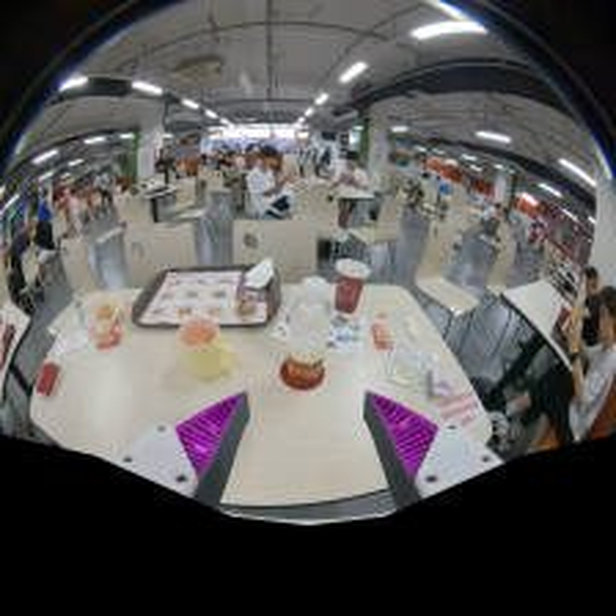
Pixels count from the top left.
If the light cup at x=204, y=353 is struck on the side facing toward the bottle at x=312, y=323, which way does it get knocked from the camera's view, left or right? Left.
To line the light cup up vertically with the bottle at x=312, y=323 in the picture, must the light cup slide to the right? Yes.
